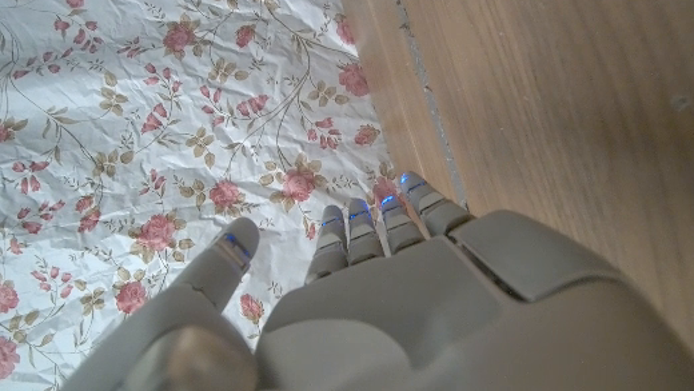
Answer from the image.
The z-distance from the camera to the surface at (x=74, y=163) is 509 millimeters.
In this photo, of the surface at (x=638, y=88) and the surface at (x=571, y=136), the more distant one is the surface at (x=571, y=136).
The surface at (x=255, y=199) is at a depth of 504 millimeters.
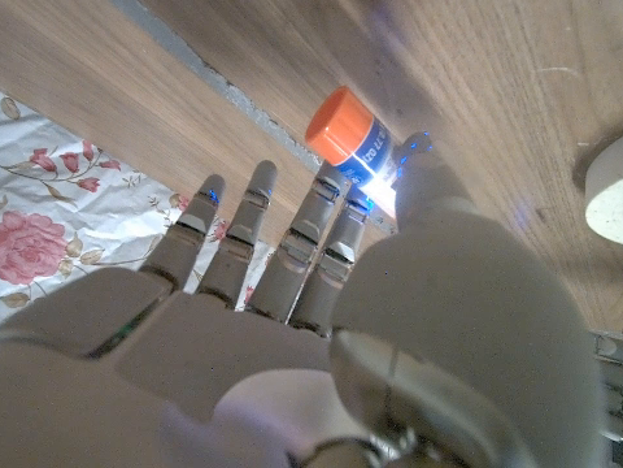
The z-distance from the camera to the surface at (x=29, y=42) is 213 millimeters.
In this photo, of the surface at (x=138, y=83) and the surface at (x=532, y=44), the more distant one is the surface at (x=138, y=83).
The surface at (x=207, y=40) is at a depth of 177 millimeters.
